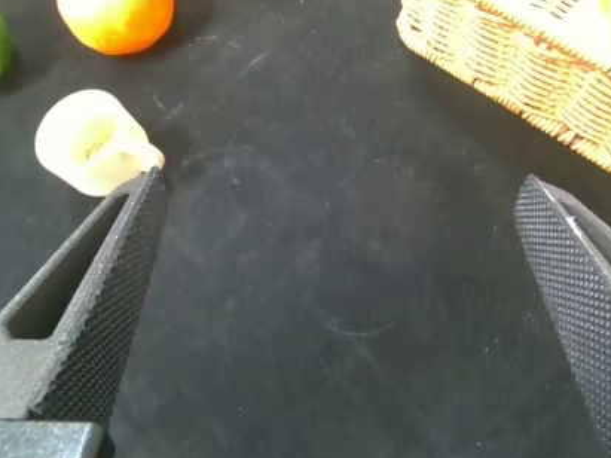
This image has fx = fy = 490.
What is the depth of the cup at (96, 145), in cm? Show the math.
True size ~ 5.4 cm
Edges: (61, 179), (130, 114)
Size in the image = sqrt((130 - 61)**2 + (179 - 114)**2) = 95 px
Distance from the camera = focal length * true size / size in the image = 490 * 5.4 / 95 = 27.9 cm
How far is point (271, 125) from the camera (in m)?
0.295
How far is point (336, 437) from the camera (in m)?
0.227
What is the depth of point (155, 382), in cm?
25.3
